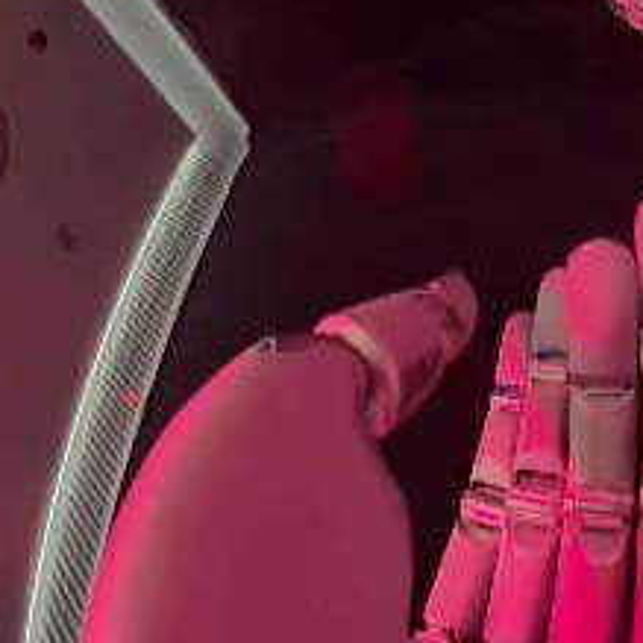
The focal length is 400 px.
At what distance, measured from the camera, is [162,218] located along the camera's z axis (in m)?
1.348

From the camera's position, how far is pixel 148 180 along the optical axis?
1.336 metres

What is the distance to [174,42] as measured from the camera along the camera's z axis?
1409 mm

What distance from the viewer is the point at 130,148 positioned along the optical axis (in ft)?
4.222

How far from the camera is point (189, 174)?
1442 millimetres

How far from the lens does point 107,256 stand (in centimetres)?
120.3

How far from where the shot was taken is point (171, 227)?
4.383 feet

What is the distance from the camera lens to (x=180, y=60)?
1.428m
